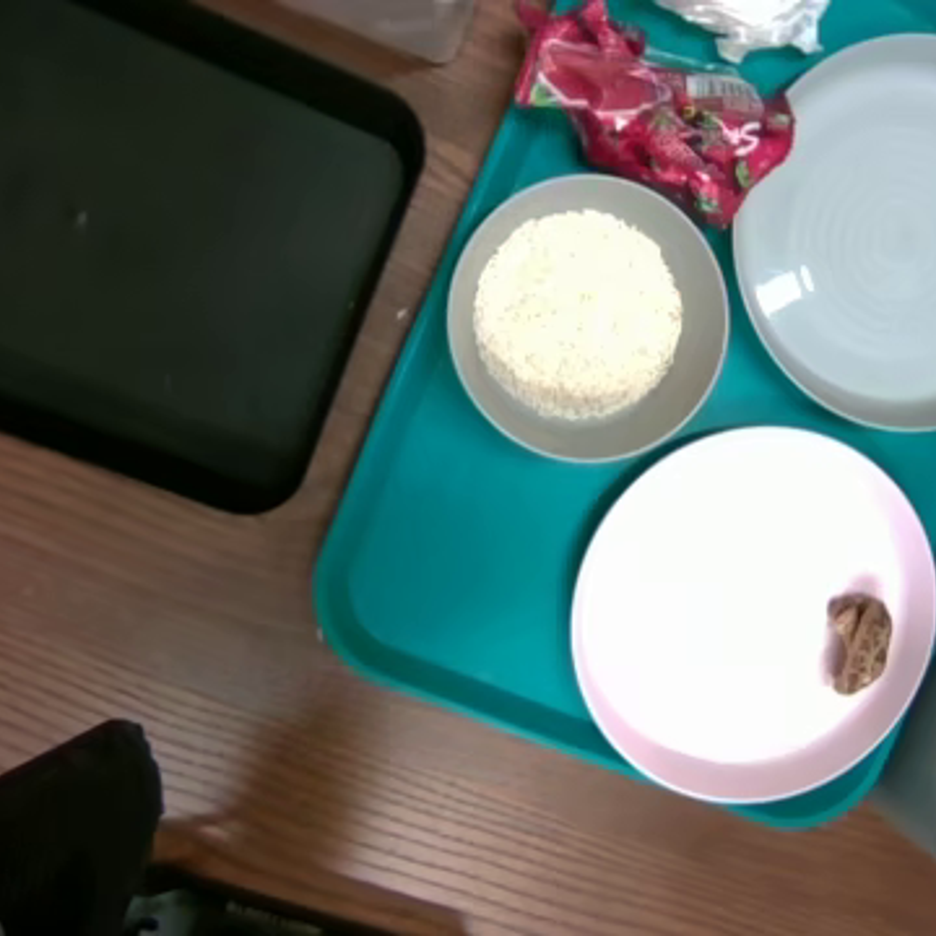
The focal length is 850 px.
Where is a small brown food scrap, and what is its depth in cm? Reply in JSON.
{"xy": [859, 620], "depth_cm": 42.4}
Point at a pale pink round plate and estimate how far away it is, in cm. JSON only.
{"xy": [768, 521], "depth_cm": 41.9}
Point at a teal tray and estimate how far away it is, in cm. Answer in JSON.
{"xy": [466, 516], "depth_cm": 40.2}
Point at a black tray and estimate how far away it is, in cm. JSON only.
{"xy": [68, 193], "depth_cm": 36.3}
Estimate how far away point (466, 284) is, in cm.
37.1
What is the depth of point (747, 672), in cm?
42.7
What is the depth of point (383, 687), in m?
0.407
